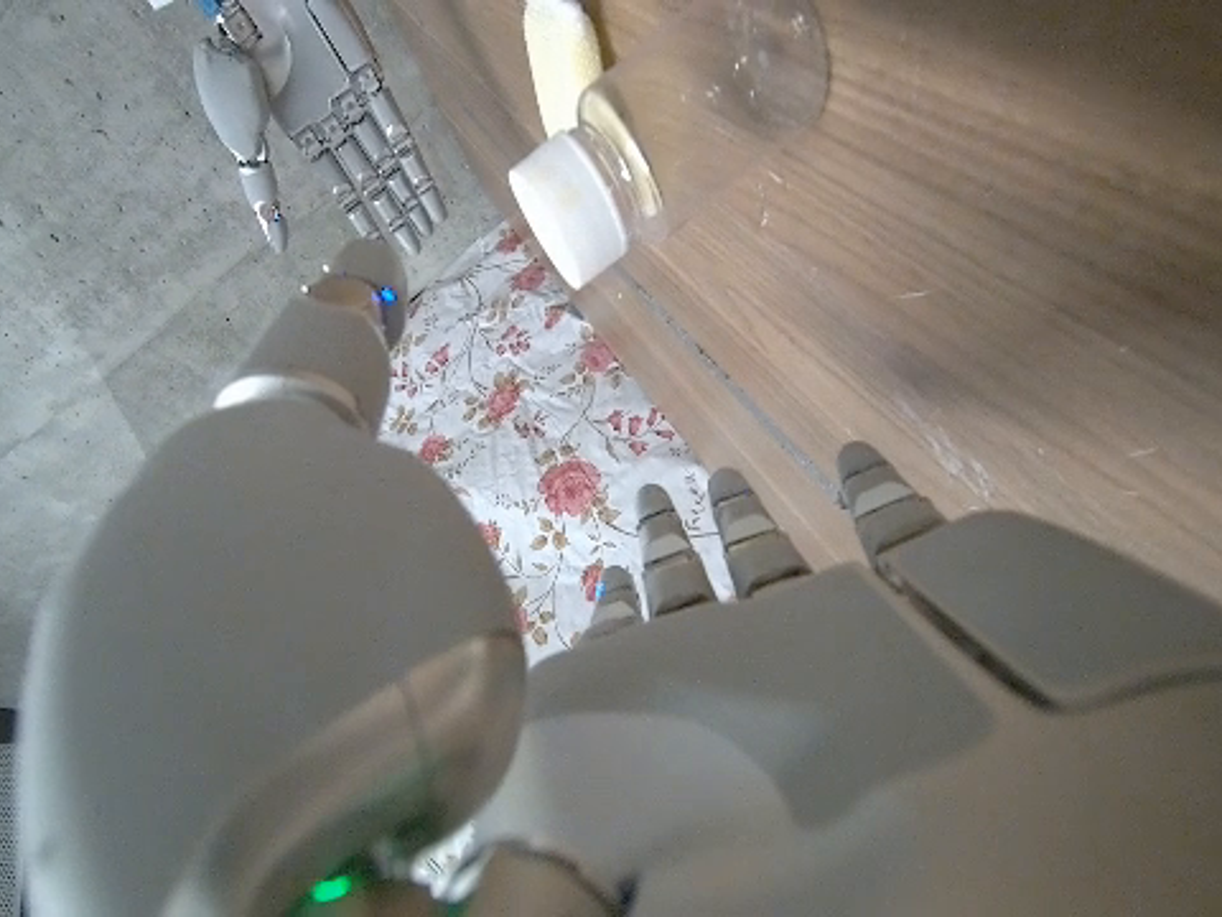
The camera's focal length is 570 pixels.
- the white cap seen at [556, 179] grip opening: 24 mm
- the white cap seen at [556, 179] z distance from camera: 154 mm
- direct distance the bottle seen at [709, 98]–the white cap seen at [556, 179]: 46 mm
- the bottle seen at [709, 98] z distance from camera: 152 mm
